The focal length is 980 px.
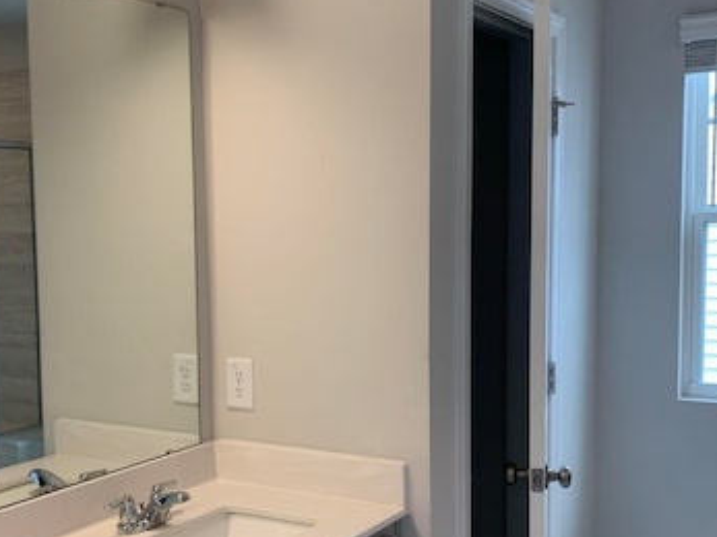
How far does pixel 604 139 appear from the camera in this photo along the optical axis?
3.29 m

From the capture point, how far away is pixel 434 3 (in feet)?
7.00

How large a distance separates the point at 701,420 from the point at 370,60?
1.74 metres

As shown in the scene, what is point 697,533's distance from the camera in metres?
3.20

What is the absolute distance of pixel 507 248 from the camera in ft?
9.94

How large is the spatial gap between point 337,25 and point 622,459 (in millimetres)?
1856

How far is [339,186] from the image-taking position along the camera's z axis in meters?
2.21

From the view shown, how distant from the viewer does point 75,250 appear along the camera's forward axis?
214 centimetres

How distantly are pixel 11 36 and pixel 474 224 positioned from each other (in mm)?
1592

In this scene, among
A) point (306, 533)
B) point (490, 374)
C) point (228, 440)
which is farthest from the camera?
point (490, 374)

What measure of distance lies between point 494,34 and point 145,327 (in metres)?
1.39

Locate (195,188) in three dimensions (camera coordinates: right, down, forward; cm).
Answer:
(-40, -19, 236)

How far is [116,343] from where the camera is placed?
2.26m

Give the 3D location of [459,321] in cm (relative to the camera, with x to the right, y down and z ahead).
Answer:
(23, 12, 227)

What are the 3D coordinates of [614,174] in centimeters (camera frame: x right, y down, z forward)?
(83, -30, 328)

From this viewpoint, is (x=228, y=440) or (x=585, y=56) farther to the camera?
(x=585, y=56)

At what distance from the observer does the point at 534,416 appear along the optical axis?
2.23 meters

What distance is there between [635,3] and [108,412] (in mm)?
2129

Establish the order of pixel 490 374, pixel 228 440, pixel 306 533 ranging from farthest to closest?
pixel 490 374
pixel 228 440
pixel 306 533

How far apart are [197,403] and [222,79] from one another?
2.59 feet

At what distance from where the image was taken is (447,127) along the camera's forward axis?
2193mm

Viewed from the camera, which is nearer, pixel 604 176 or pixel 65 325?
pixel 65 325

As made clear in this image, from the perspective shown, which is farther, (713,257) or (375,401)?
(713,257)
